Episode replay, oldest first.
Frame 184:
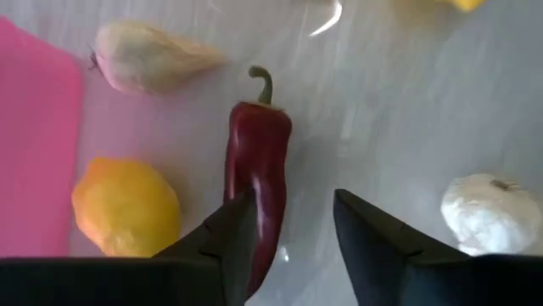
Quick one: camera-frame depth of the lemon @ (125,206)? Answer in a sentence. In this image, the depth of the lemon @ (125,206) is roughly 5.4 in.
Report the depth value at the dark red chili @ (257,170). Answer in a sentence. The estimated depth of the dark red chili @ (257,170) from the camera is 5.6 in.
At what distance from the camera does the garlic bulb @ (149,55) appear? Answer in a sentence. Relative to the camera, the garlic bulb @ (149,55) sits at a depth of 5.3 in.
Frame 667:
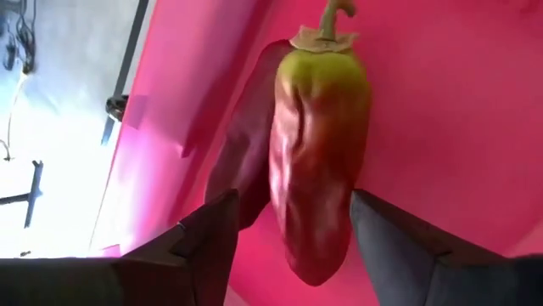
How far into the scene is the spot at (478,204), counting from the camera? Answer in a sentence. In camera coordinates, the spot at (478,204) has a depth of 4.7 in.
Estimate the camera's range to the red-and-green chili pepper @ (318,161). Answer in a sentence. From where the picture was taken, the red-and-green chili pepper @ (318,161) is about 4.1 in away.
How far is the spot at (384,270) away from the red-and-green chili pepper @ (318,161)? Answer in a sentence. The red-and-green chili pepper @ (318,161) lies at a distance from the spot at (384,270) of about 1.7 in.
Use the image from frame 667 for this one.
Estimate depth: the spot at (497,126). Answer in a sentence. The scene depth at the spot at (497,126) is 4.5 in.
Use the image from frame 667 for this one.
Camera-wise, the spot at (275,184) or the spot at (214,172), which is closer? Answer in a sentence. In the depth comparison of the spot at (275,184) and the spot at (214,172), the closer one is the spot at (275,184).
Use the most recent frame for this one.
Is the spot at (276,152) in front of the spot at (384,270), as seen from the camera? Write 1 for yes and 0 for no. 0
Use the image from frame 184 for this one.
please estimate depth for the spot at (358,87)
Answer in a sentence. Relative to the camera, the spot at (358,87) sits at a depth of 6.6 in.
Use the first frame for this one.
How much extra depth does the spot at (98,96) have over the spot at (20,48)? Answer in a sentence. The offset in depth of the spot at (98,96) relative to the spot at (20,48) is 2.0 in.
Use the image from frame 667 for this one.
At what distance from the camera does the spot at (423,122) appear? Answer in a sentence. The spot at (423,122) has a depth from the camera of 5.0 in.
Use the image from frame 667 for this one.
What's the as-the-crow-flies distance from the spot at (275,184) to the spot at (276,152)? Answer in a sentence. Between the spot at (275,184) and the spot at (276,152), the distance is 0.5 in.
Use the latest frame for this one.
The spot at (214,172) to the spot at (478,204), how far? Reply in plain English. Straight-line distance, the spot at (214,172) to the spot at (478,204): 5.0 in.
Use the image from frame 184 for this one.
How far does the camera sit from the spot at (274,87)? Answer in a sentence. The spot at (274,87) appears at a camera distance of 6.6 in.
